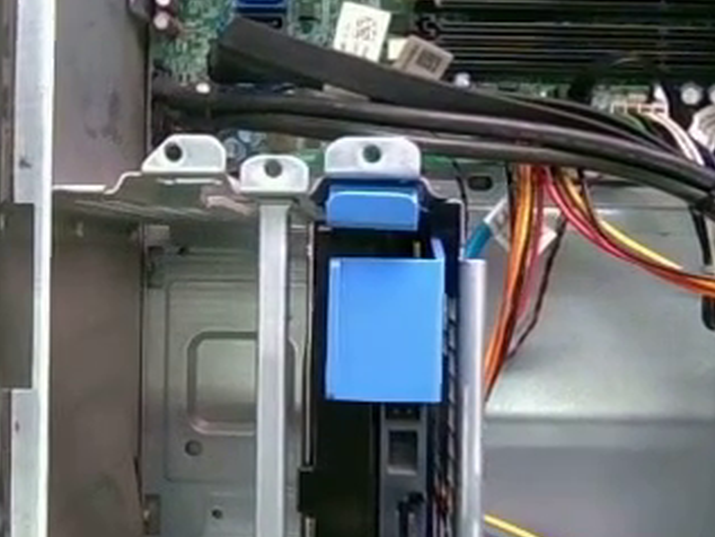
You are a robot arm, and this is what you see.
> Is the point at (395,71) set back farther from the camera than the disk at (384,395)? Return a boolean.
true
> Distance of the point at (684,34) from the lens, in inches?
Somewhere near 11.6in.
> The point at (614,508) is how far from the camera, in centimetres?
The depth is 31.6cm.
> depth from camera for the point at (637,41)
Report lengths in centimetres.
The camera is 29.4cm from the point at (637,41).
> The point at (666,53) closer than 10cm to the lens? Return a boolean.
false
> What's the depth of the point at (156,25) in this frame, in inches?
I'd say 11.6in.
